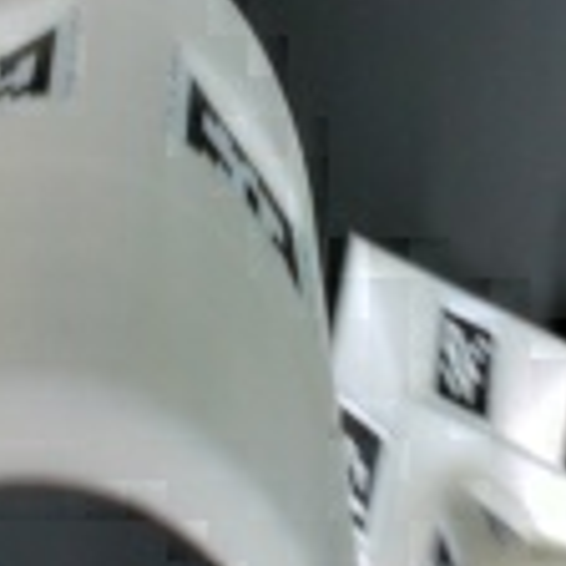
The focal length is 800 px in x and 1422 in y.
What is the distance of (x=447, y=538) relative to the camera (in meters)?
0.212

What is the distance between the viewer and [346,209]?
0.933 ft

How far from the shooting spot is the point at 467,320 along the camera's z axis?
0.275 meters

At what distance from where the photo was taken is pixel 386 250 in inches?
11.25

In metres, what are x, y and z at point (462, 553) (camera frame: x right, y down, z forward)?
(0.045, 0.039, 0.202)

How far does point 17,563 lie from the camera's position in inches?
11.53

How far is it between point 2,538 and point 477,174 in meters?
0.187

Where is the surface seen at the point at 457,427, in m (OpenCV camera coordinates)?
(0.050, 0.023, 0.228)

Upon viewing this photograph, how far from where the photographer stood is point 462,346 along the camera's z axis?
0.272 metres

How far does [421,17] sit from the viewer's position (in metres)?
0.279

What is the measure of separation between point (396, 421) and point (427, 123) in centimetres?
6.3

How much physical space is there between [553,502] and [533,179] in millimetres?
81

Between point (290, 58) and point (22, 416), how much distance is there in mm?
227

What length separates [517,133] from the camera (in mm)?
283

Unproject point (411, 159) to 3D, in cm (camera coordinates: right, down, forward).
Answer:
(4.6, -2.5, 28.3)

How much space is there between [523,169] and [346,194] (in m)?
0.064

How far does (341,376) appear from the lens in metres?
0.278
